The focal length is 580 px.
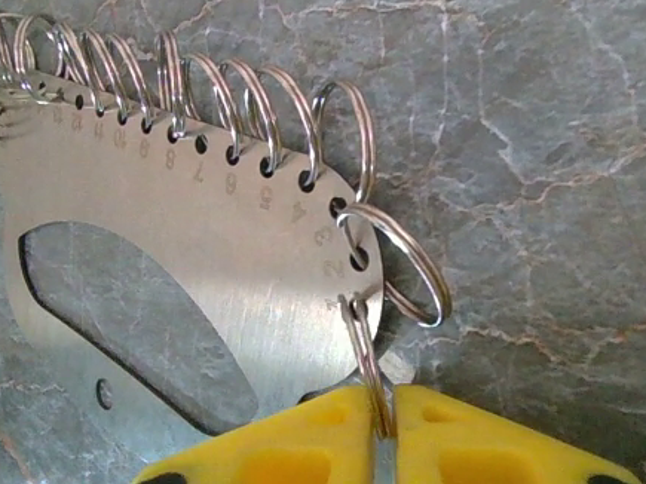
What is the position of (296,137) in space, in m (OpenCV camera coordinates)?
(-0.005, -0.020, 0.110)

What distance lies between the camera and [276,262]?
0.11 meters

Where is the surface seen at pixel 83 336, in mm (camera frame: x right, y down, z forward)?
(-63, 25, 164)

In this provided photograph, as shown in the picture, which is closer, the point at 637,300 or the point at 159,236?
the point at 637,300

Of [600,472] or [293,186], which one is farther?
[293,186]

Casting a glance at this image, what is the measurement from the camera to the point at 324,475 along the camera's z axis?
0.07 meters

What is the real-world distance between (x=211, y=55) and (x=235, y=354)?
6.3 centimetres

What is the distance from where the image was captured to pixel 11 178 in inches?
7.32

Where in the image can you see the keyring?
(201, 273)

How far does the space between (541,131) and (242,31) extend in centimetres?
6.7

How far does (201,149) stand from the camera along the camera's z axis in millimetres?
126

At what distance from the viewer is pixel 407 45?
0.09 meters

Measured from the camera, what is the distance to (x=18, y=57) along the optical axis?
174 millimetres

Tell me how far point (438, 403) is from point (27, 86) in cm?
15.1

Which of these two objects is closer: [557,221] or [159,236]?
[557,221]

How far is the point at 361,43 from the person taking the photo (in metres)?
0.10

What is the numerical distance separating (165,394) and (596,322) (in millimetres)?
101

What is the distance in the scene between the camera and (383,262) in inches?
3.90
